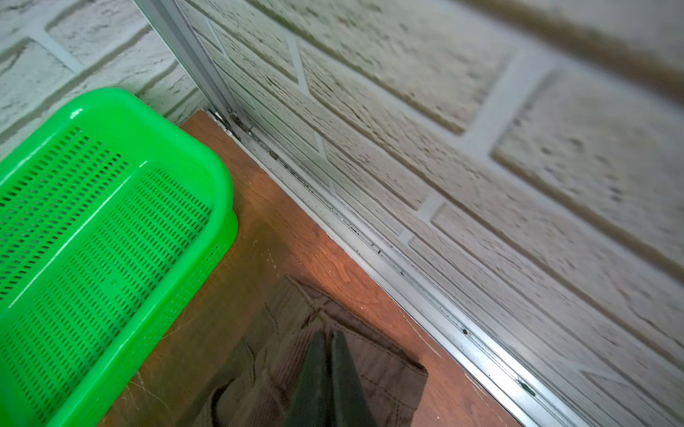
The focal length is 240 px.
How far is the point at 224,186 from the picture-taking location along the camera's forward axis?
0.729ft

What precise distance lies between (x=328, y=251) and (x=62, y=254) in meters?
0.361

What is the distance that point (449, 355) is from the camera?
0.241 m

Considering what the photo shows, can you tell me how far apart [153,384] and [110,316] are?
0.096 metres

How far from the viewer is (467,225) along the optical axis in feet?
0.494

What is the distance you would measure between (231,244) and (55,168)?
22.8 cm

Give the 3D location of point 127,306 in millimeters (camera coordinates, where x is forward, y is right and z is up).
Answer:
(292, -245, -111)

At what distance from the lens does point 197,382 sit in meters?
0.260

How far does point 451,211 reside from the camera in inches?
6.00

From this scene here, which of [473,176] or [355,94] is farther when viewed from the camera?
[355,94]

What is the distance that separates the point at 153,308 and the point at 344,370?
0.194 meters

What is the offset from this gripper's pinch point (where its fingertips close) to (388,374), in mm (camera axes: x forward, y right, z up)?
(139, 58, -100)

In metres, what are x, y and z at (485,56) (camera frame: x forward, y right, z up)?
(0.075, 0.048, 0.044)

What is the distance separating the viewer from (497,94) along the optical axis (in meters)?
0.080

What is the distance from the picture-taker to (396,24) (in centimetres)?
8.9

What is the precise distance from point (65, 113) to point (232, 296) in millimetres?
281

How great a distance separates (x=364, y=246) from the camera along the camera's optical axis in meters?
0.333

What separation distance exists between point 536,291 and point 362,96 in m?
0.151

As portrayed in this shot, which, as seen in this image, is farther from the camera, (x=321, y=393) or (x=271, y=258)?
(x=271, y=258)

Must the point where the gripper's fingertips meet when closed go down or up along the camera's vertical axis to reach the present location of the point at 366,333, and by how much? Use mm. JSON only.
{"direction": "down", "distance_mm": 72}

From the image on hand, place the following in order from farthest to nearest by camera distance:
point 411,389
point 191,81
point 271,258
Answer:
point 191,81, point 271,258, point 411,389

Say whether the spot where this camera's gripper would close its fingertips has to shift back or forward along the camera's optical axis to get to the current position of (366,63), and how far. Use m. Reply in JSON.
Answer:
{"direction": "forward", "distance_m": 0.021}

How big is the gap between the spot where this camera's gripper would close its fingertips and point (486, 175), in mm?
98

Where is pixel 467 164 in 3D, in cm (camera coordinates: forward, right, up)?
(11.3, 6.5, 1.9)

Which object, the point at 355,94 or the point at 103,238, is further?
the point at 103,238

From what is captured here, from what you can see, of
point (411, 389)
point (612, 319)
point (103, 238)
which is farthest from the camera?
point (103, 238)

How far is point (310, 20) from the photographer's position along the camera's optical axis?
12.3 centimetres
